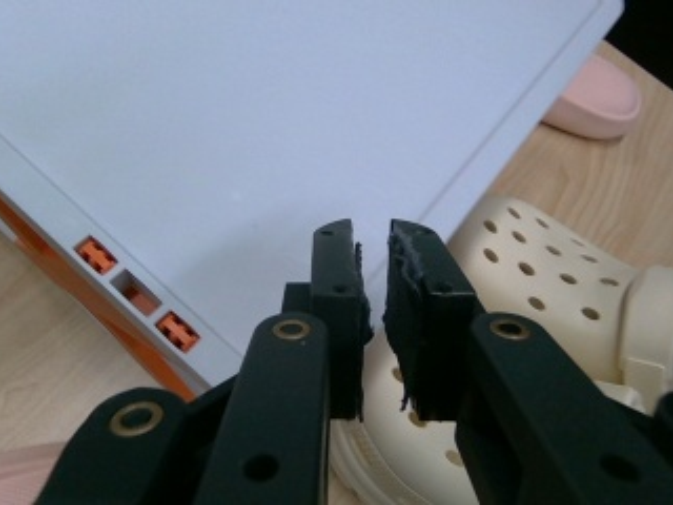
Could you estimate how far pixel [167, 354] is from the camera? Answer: 104 millimeters
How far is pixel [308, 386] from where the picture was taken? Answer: 61 millimeters
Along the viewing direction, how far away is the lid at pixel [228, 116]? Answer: 129 millimeters
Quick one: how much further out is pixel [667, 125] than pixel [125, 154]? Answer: 353 millimeters
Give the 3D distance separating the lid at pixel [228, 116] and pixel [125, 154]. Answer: 30 millimeters
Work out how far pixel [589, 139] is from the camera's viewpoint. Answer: 428 millimeters
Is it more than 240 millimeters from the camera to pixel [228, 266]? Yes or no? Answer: No
